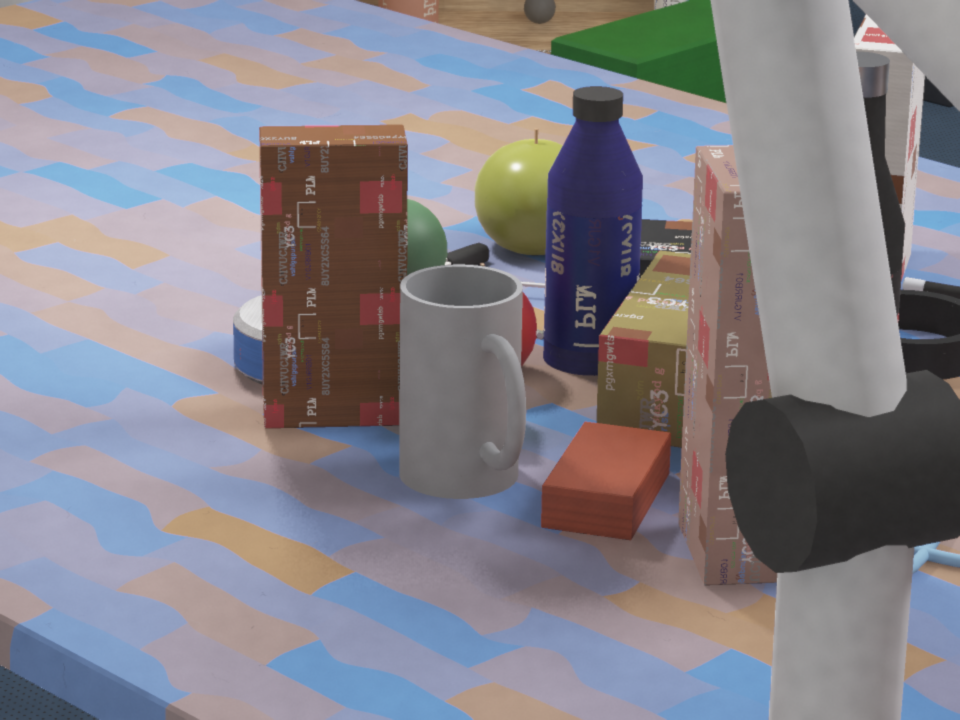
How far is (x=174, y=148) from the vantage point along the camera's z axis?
6.999 ft

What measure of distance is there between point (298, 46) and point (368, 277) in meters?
0.797

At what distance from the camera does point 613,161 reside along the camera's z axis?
5.569 ft

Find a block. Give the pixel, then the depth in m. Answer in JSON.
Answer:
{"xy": [606, 480], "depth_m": 1.537}

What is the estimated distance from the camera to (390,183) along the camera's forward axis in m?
1.607

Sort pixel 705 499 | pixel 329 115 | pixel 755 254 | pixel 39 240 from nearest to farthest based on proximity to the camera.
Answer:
pixel 755 254 < pixel 705 499 < pixel 39 240 < pixel 329 115

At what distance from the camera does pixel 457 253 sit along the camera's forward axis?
6.222 ft

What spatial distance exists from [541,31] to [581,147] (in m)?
2.131

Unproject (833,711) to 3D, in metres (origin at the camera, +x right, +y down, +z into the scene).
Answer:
(0.146, 0.145, 1.190)

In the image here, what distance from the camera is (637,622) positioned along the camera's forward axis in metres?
1.441

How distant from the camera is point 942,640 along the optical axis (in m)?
1.429

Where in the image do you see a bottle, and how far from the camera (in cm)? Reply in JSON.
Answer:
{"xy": [590, 231], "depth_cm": 170.4}

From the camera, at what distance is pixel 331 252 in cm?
162.0

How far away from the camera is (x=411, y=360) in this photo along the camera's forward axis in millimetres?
1556

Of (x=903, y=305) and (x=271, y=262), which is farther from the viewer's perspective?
(x=903, y=305)

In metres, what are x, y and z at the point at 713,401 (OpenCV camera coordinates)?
(0.117, 0.021, 1.441)

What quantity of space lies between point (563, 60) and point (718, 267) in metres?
0.969

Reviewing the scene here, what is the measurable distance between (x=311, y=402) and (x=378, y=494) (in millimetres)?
100
